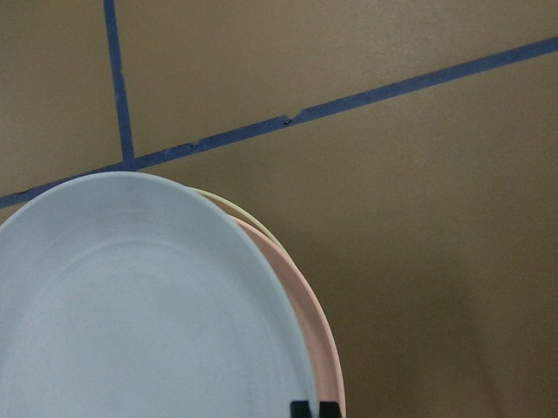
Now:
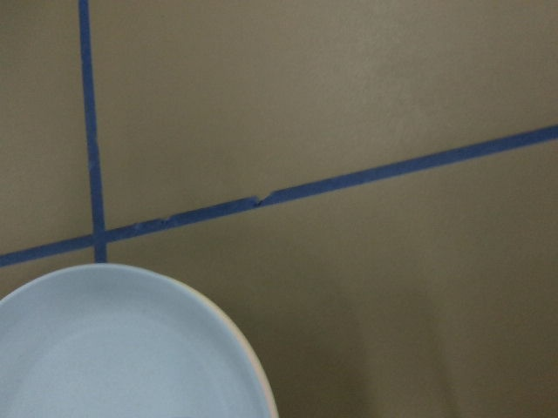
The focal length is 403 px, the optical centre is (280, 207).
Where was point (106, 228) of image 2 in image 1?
[136, 156]
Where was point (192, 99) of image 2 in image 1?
[216, 25]
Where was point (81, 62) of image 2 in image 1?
out of view
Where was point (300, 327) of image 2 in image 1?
[336, 241]
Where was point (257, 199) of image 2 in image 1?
[287, 118]
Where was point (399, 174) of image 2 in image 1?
[434, 84]
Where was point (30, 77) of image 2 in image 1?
[54, 17]
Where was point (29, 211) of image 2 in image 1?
[58, 145]
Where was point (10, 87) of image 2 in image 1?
[34, 28]
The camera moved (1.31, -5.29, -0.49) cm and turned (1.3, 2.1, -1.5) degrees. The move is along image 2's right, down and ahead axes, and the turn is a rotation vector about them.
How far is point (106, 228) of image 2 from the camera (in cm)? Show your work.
In image 1: (136, 156)
Lens distortion: small
Without the rotation = (136, 156) rotated by (-1.3, -2.1, 1.5) degrees = (121, 161)
Disparity in y = 161 - 228 = -67 px
Pixels from centre = 161 - 207 = -46 px
Depth = (focal length · move down - pixels from centre · move ahead) / disparity = (403 · (-5.29) - (-46) · (-0.49)) / (-67) = (-2131.87 - 22.54) / (-67) = -2154.41 / (-67) = 32.2 cm
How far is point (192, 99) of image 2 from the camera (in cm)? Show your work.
In image 1: (216, 25)
Lens distortion: small
Without the rotation = (216, 25) rotated by (-1.3, -2.1, 1.5) degrees = (206, 33)
Disparity in y = 33 - 99 = -66 px
Pixels from centre = 33 - 207 = -174 px
Depth = (focal length · move down - pixels from centre · move ahead) / disparity = (403 · (-5.29) - (-174) · (-0.49)) / (-66) = (-2131.87 - 85.26) / (-66) = -2217.13 / (-66) = 33.6 cm
